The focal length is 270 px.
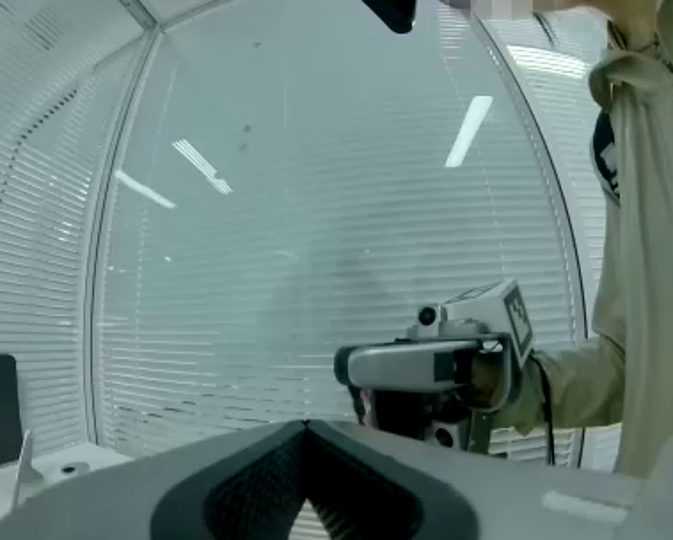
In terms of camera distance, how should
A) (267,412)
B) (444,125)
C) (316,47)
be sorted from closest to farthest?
(267,412)
(444,125)
(316,47)

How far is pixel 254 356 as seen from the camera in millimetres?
501

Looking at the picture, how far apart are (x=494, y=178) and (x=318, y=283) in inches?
16.77

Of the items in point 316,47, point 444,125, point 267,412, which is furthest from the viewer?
point 316,47

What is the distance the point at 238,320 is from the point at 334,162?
0.396m

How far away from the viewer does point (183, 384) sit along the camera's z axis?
50.8 centimetres

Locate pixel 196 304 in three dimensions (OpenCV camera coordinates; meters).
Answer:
(-0.312, 0.074, 0.545)

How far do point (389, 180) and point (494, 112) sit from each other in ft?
1.070

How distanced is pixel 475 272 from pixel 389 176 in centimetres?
25.5

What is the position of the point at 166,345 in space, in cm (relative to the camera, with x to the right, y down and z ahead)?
(-39.6, 17.1, 53.5)

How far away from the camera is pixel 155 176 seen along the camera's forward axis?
65.1 centimetres

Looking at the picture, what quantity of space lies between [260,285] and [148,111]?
0.782 meters

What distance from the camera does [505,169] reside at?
518mm

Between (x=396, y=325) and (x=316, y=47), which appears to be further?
(x=316, y=47)

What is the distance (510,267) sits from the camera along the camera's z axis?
471 mm

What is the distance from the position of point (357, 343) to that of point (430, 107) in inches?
21.90

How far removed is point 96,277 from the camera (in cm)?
58.7

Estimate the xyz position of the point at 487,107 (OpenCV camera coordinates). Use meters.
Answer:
(0.362, -0.391, 0.558)

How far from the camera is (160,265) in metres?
0.583

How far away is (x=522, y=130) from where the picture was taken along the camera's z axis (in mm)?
533

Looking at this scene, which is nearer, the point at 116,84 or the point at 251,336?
the point at 251,336

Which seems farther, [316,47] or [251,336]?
[316,47]

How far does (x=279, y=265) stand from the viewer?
53.6cm
